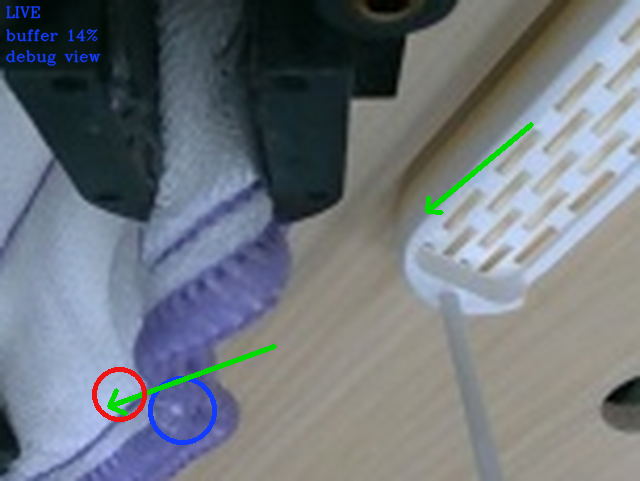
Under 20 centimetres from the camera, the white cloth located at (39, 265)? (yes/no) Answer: Yes
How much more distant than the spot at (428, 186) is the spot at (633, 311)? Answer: 7.4 centimetres
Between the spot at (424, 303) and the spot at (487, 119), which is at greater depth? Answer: The spot at (424, 303)
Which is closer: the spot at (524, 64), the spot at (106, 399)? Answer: The spot at (106, 399)
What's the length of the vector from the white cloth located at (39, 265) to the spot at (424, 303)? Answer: 28.0 centimetres
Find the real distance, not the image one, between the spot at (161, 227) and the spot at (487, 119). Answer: 23.2 centimetres
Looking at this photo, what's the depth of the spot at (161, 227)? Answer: 9.8 centimetres
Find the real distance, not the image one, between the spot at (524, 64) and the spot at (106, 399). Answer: 21.6 centimetres
